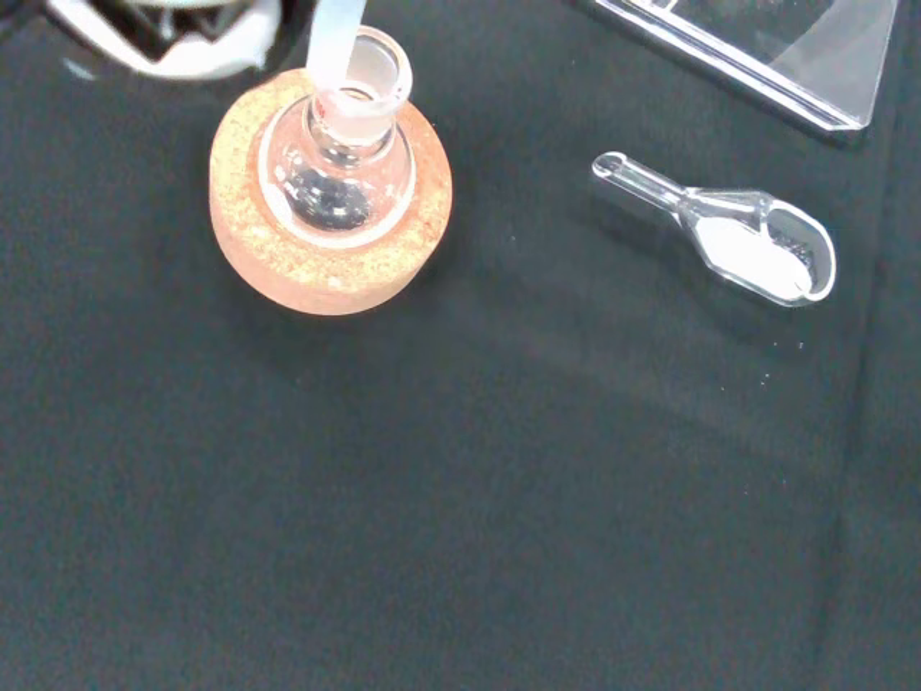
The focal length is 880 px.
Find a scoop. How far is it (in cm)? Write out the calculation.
Pixel: (746, 233)
Opposite edges: (595, 160), (834, 279)
Apparent size = √((834 - 595)² + (279 - 160)²) = 267 px
Real size ≈ 10.8 cm
Distance from the camera = focal length · real size / apparent size = 880 · 10.8 / 267 = 35.6 cm
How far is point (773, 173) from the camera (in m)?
0.378
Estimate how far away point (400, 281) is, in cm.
29.2
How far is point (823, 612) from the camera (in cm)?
33.5
